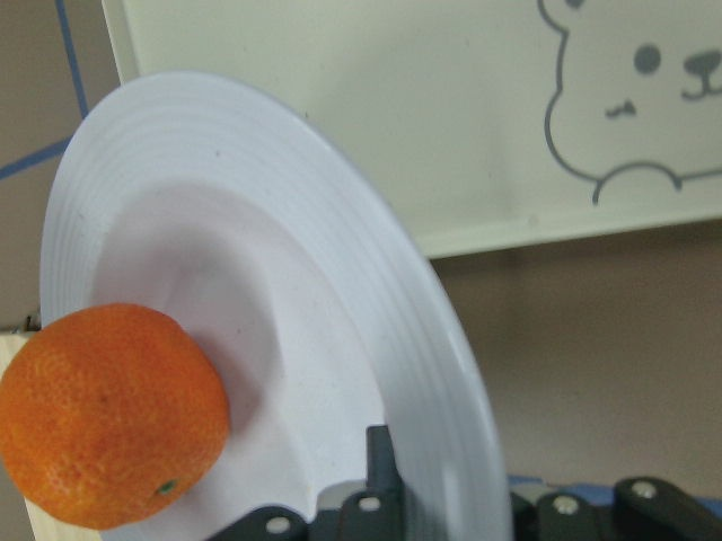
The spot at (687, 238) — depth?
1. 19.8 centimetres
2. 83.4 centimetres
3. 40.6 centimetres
1.
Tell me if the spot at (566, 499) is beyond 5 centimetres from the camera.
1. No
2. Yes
2.
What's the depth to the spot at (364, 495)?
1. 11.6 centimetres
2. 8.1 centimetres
1.
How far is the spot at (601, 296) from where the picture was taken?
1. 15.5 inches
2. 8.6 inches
2.
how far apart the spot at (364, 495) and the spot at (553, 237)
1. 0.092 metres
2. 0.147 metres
2.
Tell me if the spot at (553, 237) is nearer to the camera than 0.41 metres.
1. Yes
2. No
1.
